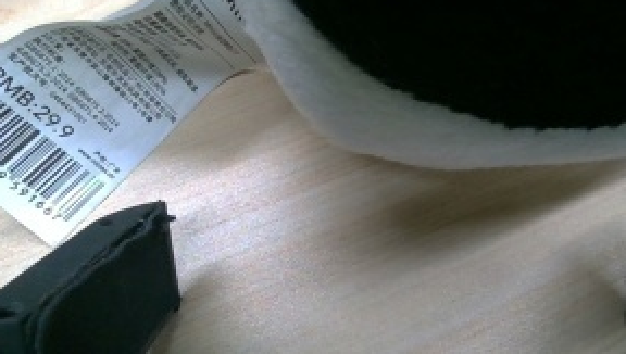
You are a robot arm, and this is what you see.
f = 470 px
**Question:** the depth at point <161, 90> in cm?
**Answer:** 12

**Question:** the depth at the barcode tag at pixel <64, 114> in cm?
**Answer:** 11

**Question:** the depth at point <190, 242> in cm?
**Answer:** 11

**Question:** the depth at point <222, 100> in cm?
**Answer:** 12

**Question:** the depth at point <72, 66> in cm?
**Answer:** 11

